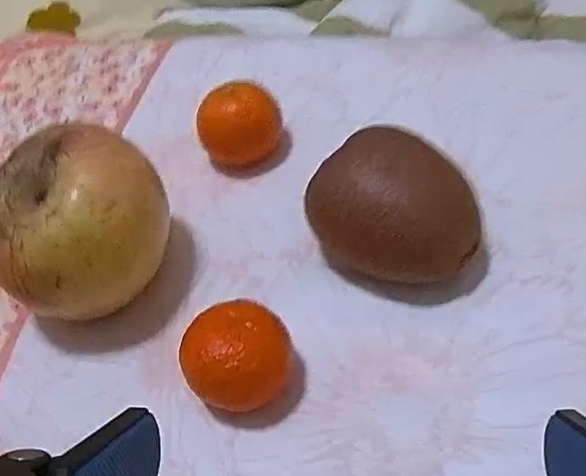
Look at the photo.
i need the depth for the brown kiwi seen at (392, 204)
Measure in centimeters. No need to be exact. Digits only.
22
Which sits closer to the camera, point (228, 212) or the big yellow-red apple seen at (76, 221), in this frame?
big yellow-red apple seen at (76, 221)
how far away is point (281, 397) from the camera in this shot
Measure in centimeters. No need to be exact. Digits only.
22
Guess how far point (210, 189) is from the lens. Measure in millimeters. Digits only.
283
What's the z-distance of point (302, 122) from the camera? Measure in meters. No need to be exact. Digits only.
0.30
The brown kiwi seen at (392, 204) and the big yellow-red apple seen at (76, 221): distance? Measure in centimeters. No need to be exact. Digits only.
10
